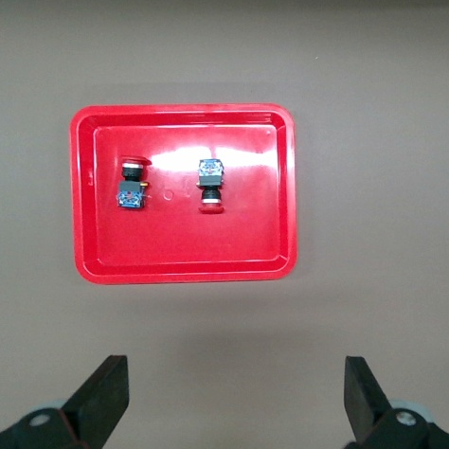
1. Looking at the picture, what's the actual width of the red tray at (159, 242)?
329 mm, roughly.
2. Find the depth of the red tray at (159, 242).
Its depth is about 573 mm.
